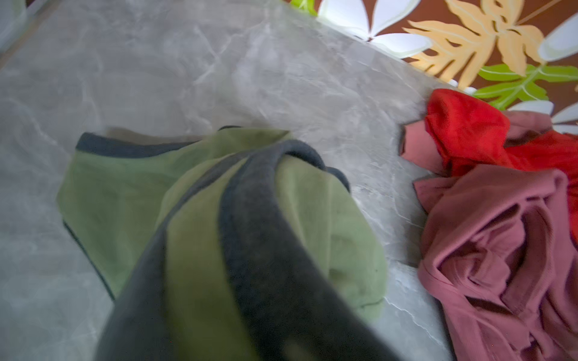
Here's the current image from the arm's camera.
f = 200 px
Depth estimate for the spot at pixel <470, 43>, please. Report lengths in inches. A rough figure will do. The spot at pixel <470, 43> sits about 15 in away.
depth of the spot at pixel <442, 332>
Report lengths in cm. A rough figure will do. Close to 25 cm.
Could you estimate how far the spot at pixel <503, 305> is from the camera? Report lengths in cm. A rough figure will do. I'd say 24 cm.
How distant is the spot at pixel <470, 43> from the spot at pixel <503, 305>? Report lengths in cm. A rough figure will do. About 42 cm, straight-line.
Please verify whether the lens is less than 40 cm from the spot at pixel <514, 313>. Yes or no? Yes.
